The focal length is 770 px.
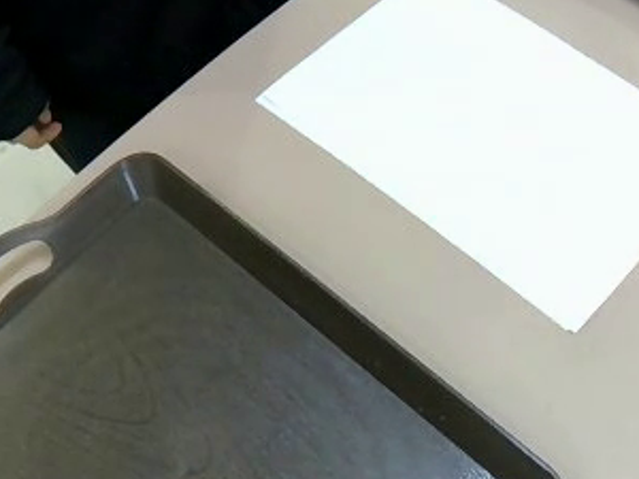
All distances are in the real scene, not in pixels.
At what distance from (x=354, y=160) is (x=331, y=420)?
7.80 inches

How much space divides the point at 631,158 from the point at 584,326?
0.490 feet

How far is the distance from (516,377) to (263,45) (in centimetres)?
34.2

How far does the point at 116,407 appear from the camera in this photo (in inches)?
18.65

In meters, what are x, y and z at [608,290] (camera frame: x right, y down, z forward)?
(0.196, 0.032, 0.497)

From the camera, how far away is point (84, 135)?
783mm

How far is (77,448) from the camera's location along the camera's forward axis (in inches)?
18.16

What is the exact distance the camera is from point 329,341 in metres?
0.487

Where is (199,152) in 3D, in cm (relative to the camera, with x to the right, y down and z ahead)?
(-9.1, -6.7, 57.9)

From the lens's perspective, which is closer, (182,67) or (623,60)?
(623,60)

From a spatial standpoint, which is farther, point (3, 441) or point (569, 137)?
point (569, 137)

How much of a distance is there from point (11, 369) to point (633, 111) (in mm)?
504

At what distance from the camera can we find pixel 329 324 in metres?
0.487

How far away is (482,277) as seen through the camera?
0.509 meters

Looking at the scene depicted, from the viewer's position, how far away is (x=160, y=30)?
27.66 inches

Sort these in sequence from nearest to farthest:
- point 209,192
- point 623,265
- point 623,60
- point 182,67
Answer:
point 623,265, point 209,192, point 623,60, point 182,67

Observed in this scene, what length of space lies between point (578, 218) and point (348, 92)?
201 mm

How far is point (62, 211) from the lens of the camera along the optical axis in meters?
0.534

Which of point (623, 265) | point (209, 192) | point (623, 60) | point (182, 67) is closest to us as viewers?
point (623, 265)

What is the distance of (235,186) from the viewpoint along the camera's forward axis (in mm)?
560

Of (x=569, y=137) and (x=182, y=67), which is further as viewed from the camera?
(x=182, y=67)

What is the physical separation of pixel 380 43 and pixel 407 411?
1.028 ft

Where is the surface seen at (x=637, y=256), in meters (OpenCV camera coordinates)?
(0.223, 0.008, 0.510)
